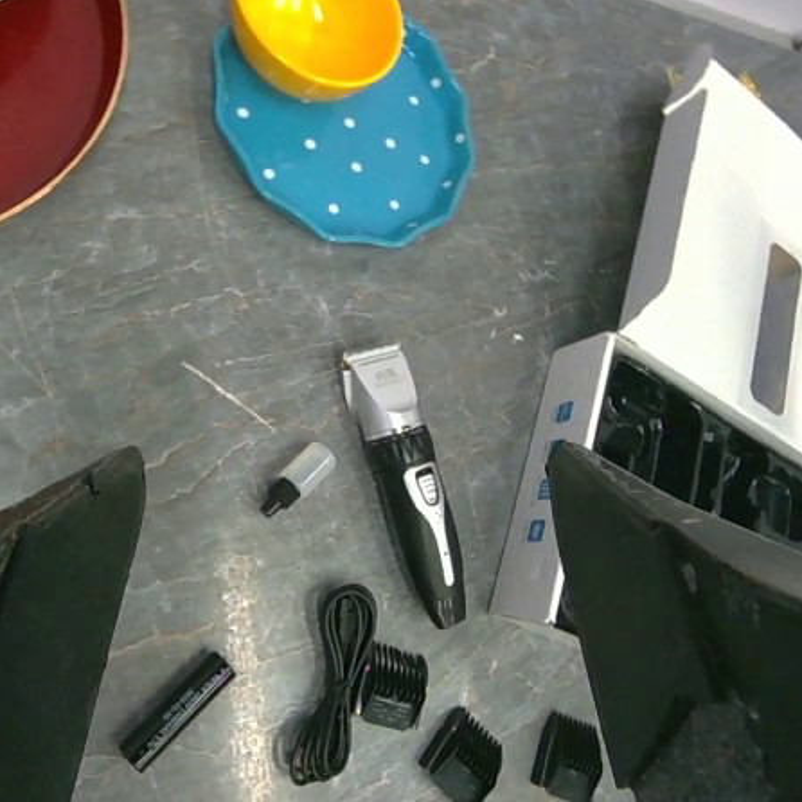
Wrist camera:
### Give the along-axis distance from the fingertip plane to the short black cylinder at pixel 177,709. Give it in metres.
0.017

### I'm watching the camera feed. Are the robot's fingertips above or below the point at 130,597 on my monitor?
above

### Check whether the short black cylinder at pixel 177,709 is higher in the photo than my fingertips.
no

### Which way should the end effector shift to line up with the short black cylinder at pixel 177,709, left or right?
left

